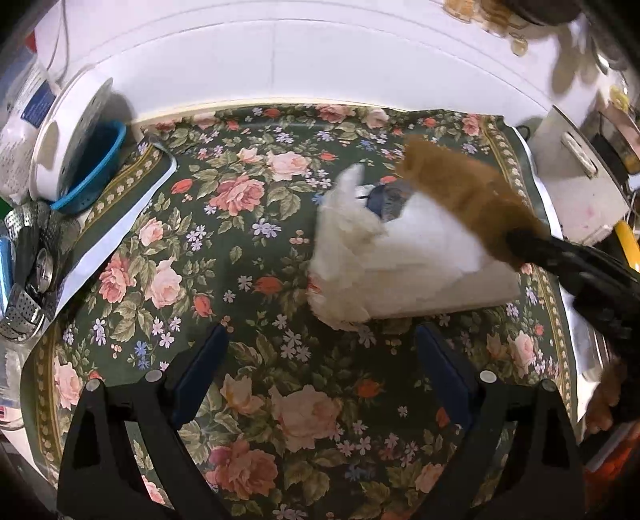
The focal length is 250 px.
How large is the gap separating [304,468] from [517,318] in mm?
276

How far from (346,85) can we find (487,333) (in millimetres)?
350

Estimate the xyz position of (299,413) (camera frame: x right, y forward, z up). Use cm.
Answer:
(-1.6, 15.9, -11.7)

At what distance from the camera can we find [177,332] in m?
0.17

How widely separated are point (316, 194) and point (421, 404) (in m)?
0.23

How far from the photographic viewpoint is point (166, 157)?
0.26 m

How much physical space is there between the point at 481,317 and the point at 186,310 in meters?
0.28

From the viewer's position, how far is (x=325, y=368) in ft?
0.59

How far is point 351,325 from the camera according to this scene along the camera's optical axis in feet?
0.65

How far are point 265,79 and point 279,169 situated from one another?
0.426 feet

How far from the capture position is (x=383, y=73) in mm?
257

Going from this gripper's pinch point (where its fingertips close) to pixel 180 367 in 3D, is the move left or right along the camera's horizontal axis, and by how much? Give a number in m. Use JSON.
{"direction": "left", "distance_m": 0.051}

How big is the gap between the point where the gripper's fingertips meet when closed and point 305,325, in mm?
68

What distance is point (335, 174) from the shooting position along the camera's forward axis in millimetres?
280

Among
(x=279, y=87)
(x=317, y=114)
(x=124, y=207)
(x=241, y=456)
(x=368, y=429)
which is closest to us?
(x=241, y=456)

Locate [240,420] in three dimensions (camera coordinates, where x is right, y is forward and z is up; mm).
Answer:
(-60, 149, -122)

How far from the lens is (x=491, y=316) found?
216mm

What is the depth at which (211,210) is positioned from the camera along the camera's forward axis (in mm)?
234

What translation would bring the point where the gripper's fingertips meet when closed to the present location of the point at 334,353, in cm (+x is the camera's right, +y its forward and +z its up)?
(1.2, 5.5, -4.1)

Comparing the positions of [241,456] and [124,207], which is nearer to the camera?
[241,456]

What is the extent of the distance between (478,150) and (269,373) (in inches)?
16.84

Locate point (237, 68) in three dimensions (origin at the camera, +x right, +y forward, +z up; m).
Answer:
(-0.103, 0.225, 0.237)

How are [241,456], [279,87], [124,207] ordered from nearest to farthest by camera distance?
[241,456] → [124,207] → [279,87]

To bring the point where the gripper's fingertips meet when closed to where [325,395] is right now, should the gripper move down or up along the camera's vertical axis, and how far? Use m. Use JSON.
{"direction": "down", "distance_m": 0.070}

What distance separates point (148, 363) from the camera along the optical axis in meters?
0.15

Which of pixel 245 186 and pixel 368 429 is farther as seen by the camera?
pixel 245 186

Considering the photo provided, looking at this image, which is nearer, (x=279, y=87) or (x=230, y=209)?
(x=230, y=209)
